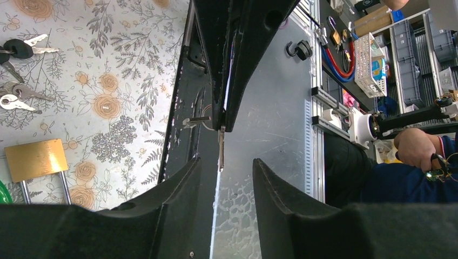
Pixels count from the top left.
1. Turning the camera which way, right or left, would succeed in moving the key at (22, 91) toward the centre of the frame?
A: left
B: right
A
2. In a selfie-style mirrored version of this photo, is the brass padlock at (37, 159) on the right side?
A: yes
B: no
A
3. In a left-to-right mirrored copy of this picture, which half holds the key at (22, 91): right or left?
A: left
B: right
B
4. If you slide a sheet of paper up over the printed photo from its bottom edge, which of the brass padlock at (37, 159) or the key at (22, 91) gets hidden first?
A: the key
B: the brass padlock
B
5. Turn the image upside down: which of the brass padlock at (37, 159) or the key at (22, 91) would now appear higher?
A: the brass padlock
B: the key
A
